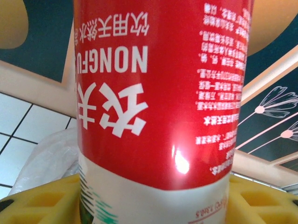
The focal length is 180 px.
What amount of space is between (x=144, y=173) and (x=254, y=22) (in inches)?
12.87

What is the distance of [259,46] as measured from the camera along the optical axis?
0.31m

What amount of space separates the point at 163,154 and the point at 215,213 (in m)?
0.03

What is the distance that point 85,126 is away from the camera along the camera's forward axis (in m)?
0.06

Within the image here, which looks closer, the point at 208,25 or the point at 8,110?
the point at 208,25

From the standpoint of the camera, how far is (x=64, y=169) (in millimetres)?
170

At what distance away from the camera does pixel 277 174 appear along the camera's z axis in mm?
701

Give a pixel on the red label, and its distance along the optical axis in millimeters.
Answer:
(163, 89), 52 millimeters

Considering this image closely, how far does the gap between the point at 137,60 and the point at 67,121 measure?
0.49 metres

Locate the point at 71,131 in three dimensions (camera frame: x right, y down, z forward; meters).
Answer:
(-0.090, 0.022, 0.218)

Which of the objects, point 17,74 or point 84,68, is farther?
point 17,74

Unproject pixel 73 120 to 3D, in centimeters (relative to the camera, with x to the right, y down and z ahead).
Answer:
(-20.5, 2.2, 50.0)

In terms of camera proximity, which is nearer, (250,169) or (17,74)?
(17,74)

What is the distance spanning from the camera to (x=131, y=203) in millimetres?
54

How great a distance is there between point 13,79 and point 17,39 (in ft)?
0.39

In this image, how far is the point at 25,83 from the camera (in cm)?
42.6

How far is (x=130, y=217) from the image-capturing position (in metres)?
0.06

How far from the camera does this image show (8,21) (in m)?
0.31
